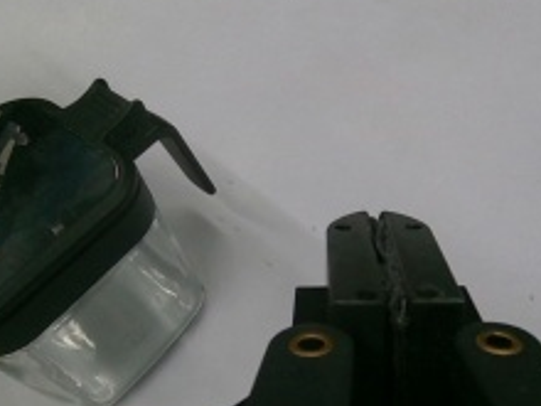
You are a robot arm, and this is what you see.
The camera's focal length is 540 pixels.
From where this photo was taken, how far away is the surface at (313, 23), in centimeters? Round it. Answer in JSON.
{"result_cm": 34}
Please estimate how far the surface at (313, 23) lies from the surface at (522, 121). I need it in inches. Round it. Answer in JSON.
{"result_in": 6}
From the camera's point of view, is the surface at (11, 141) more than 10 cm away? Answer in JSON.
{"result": true}
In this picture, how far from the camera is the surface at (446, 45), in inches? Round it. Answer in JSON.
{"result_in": 12}
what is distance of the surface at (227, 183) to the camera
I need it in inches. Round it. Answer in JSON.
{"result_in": 11}
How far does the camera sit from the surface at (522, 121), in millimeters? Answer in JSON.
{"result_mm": 267}
